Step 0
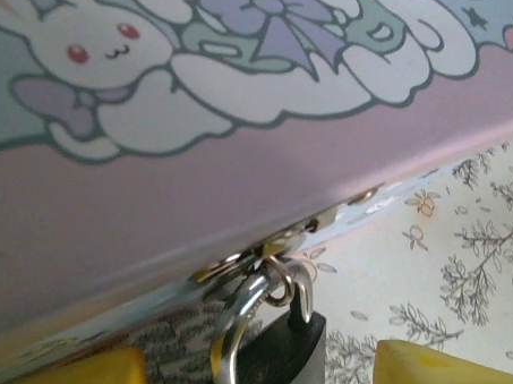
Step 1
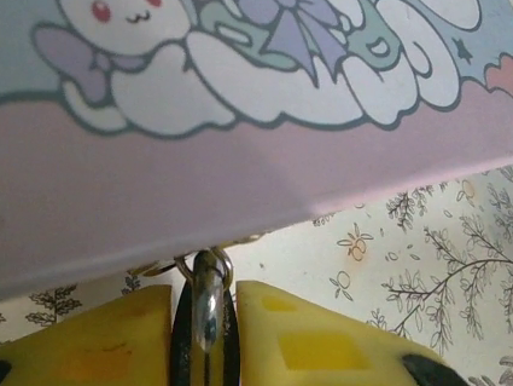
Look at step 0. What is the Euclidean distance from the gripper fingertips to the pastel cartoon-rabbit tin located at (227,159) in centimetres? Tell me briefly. About 5.6cm.
